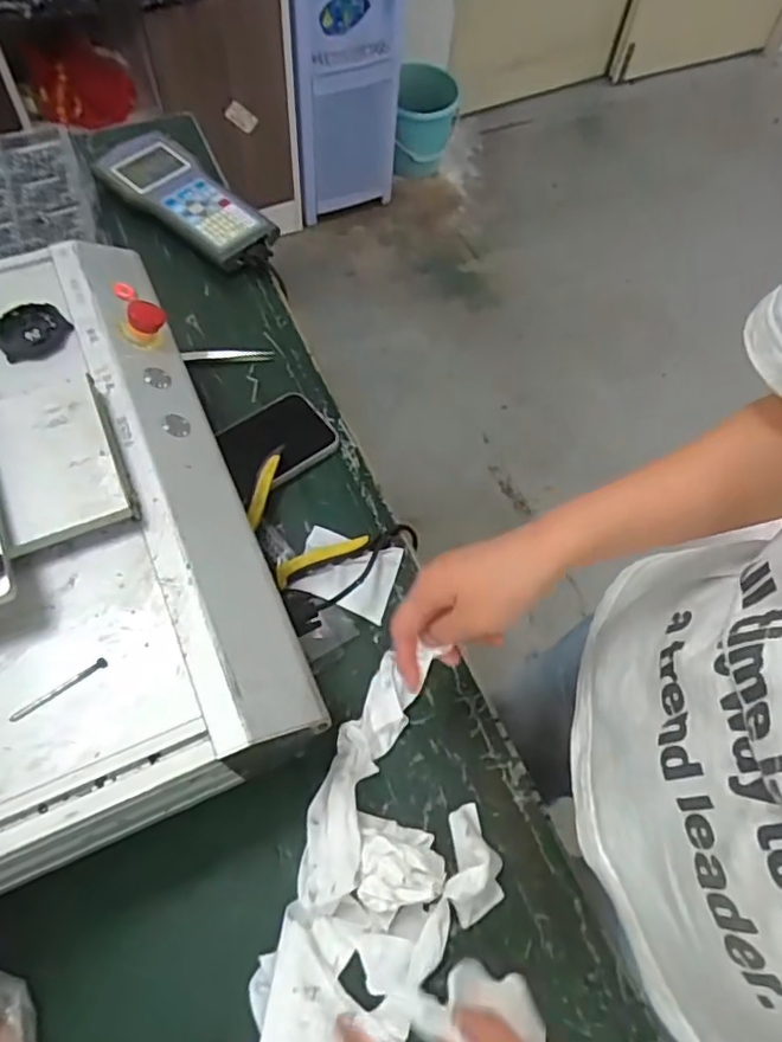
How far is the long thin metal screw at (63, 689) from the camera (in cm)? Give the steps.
Opposite edges: (9, 720), (106, 660)
Real span ≈ 6.9 cm
Span in pixels = √((106 − 9)² + (720 − 660)²) = 114 px
Focal length ≈ 660 px
Distance from the camera = focal length × real span / span in pixels = 660 × 6.9 / 114 = 39.9 cm
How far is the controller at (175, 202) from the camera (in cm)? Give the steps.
Opposite edges: (110, 148), (249, 262)
Real span ≈ 21.7 cm
Span in pixels = √((249 − 110)² + (262 − 148)²) = 180 px
Distance from the camera = focal length × real span / span in pixels = 660 × 21.7 / 180 = 79.6 cm
